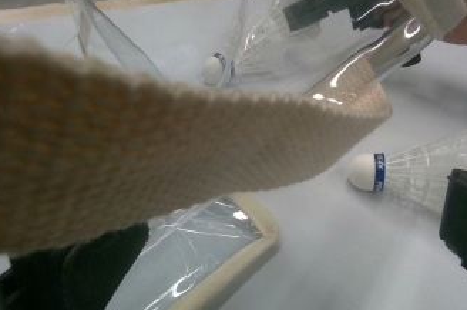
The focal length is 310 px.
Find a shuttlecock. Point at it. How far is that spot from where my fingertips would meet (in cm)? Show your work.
Where the fingertips would meet: pixel (288, 182), depth ≈ 11.4 cm
Shuttlecock: pixel (409, 174), depth ≈ 19.5 cm
Ahead = object depth - fingertip depth = 19.5 - 11.4 = 8.1 cm
Right of the fingertips ≈ 8.3 cm
Down from the fingertips ≈ 0.0 cm
Straight-line distance = √(ahead² + right² + down²) = √(8.1² + 8.3² + 0.0²) = 11.6 cm
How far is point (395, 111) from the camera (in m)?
0.32
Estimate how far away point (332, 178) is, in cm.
22.6
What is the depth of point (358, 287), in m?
0.17
